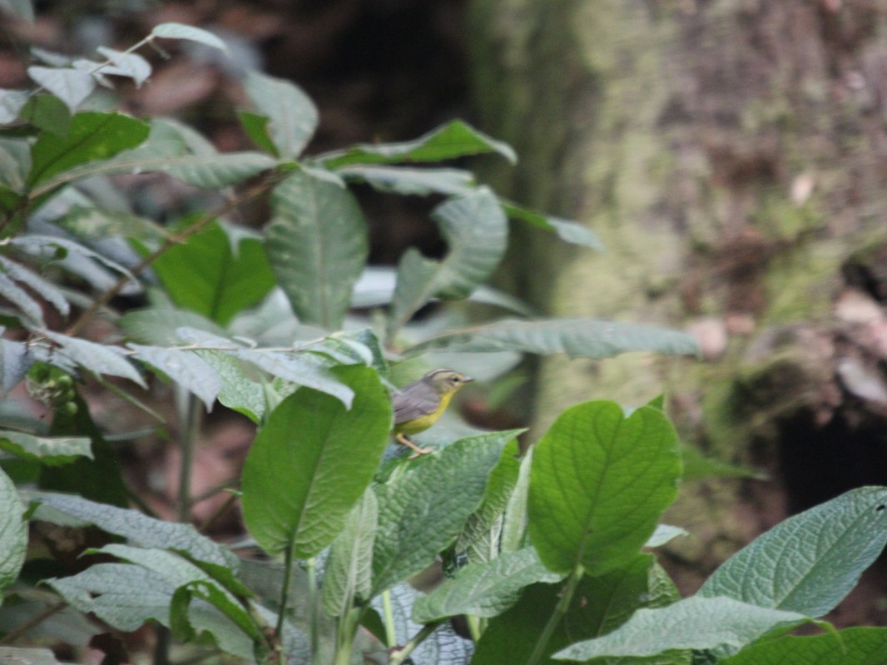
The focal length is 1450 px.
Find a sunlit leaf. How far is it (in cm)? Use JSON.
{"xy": [562, 339], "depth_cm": 107.3}
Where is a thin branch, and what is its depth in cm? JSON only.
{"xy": [161, 250], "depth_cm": 104.2}
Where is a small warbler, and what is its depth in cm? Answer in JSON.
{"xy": [423, 404], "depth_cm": 117.7}
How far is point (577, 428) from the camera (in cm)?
80.5
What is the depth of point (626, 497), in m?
0.807
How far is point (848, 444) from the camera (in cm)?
127.0
